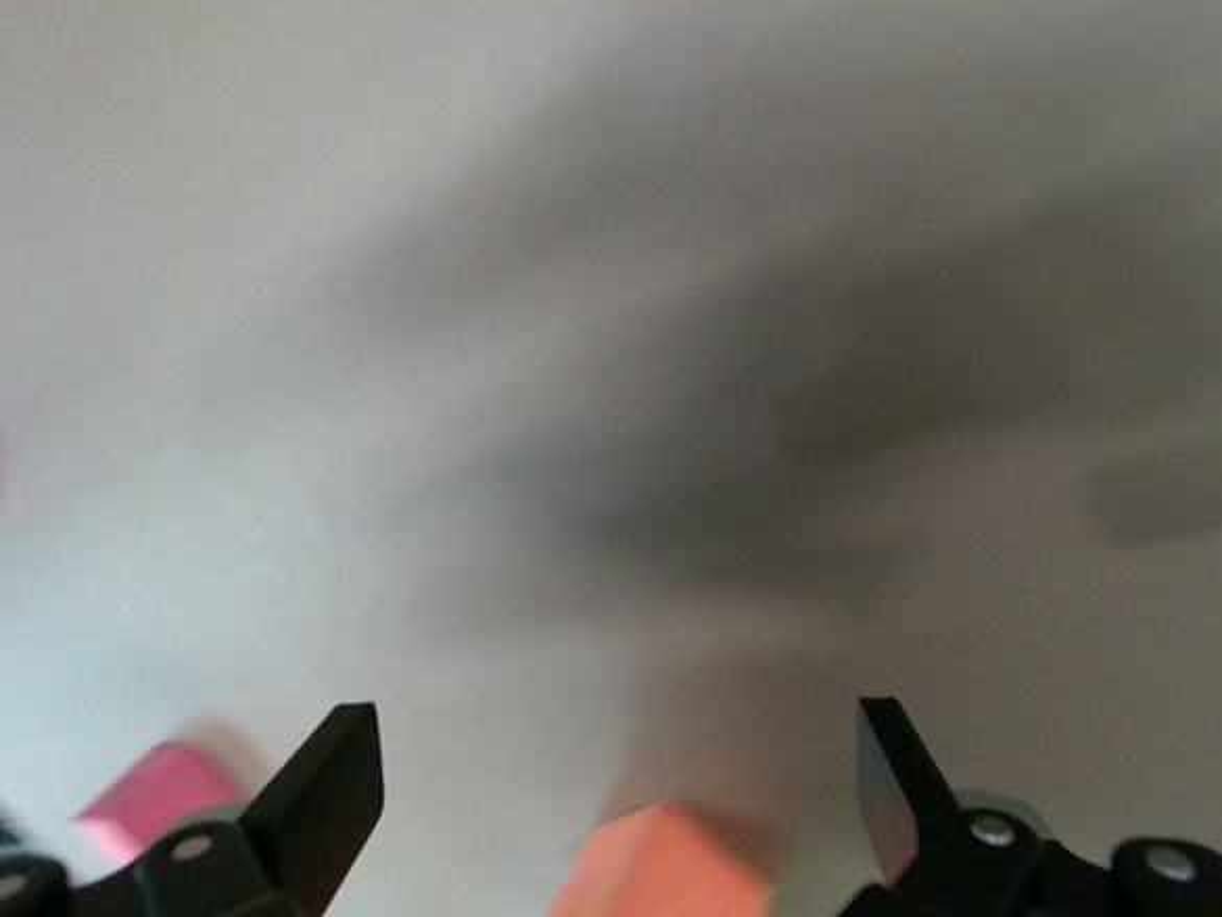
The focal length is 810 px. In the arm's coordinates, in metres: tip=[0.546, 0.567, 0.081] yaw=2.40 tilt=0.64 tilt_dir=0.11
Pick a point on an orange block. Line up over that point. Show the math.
Orange block: at (652, 863)
Where the gripper would land: (758, 491)
Offset right in the image: about -0.023 m
Offset up in the image: about -0.166 m
Image right, in the arm's axes = (cos(yaw), sin(yaw)) = (cos(2.40), sin(2.40)) = (-0.737, 0.675)
Image up, in the arm's axes = (-sin(yaw), cos(yaw)) = (-0.675, -0.737)
Move = offset right * image right + offset up * image up = -0.023 * (-0.737, 0.675) + (-0.166) * (-0.675, -0.737) = (0.129, 0.107) m
Target = tip + move = (0.546, 0.567) + (0.129, 0.107) = (0.675, 0.674) m
Length of the move = sqrt(0.129^2 + 0.107^2) = 0.168 m
Lined up already (within 0.02 m)? 0.168 >= 0.02, so no
